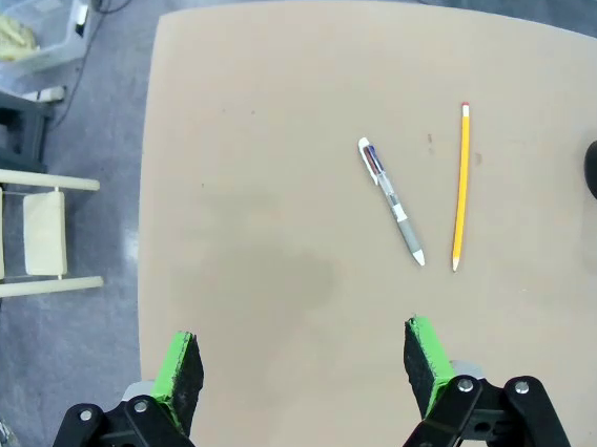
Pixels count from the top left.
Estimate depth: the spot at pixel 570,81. 36.4 cm
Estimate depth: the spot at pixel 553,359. 36.1 cm
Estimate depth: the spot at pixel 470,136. 37.5 cm
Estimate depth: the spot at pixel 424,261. 37.2 cm
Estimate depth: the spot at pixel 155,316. 40.1 cm
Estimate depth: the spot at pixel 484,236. 37.3 cm
